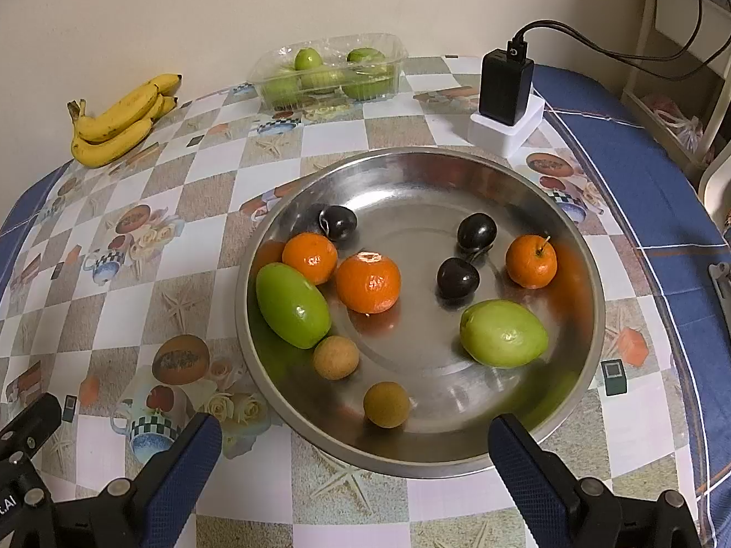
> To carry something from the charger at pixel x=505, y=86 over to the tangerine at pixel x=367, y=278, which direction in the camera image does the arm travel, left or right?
Left.
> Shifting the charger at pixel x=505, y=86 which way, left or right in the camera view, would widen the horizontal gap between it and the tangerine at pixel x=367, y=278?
Right.
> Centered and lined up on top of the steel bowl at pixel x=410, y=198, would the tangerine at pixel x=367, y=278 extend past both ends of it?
No.
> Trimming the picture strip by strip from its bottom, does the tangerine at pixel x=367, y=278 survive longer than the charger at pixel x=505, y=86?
No.
